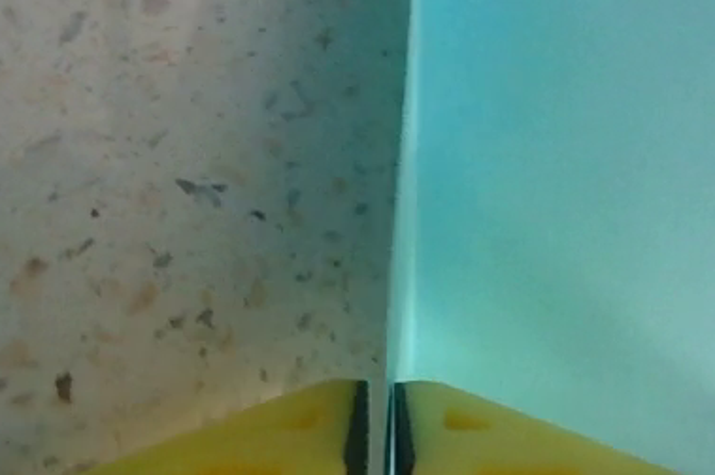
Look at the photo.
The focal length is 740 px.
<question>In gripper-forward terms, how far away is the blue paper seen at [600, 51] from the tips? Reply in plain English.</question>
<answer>The blue paper seen at [600, 51]: 23mm.</answer>
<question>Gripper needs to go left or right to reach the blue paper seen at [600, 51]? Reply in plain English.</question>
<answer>From what I can see, right.</answer>
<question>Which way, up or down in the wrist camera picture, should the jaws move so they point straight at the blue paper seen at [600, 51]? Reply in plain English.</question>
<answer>Looks like up.</answer>
